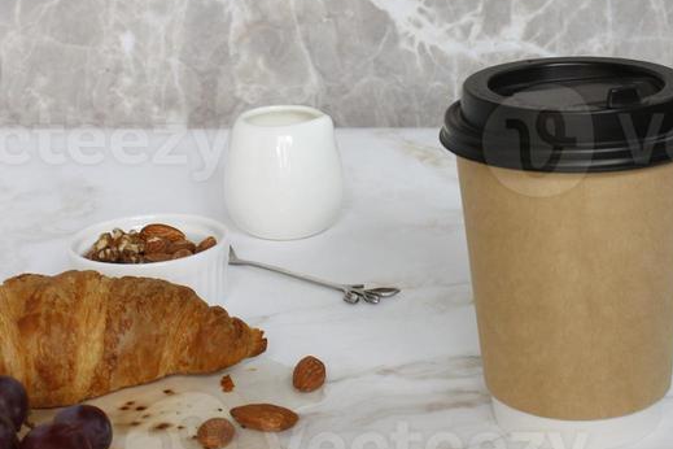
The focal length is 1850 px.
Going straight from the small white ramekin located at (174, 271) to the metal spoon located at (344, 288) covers 7.4 cm.
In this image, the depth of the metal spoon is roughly 76.8 cm.
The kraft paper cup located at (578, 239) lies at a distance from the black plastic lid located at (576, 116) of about 4.4 cm.
